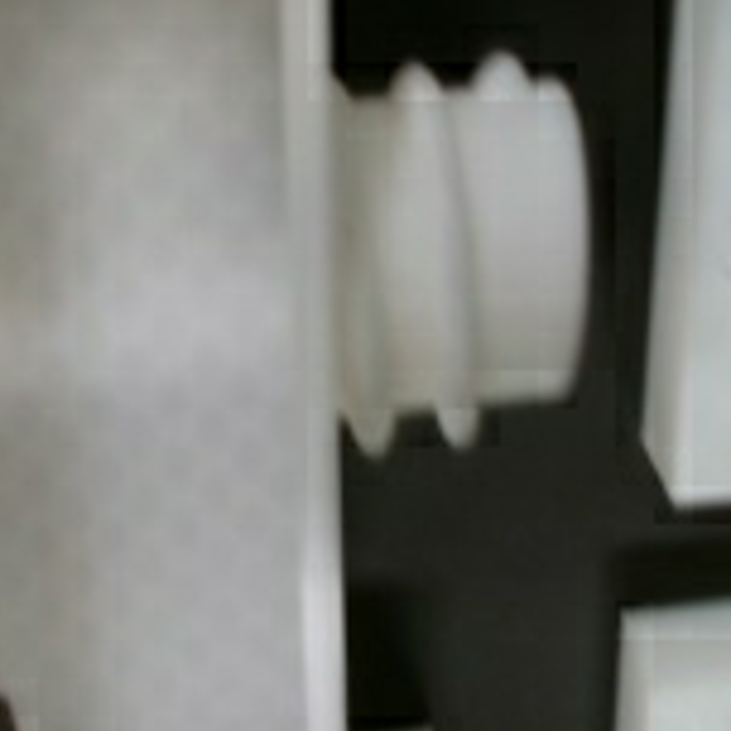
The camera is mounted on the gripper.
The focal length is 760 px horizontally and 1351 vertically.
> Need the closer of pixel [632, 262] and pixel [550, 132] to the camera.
pixel [550, 132]
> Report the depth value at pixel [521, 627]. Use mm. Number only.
133
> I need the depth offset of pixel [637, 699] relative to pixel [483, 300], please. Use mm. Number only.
52
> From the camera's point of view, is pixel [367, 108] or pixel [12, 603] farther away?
pixel [12, 603]
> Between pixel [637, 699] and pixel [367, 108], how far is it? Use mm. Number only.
83
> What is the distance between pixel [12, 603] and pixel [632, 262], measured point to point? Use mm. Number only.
105
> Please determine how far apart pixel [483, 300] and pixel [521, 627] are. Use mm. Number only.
65
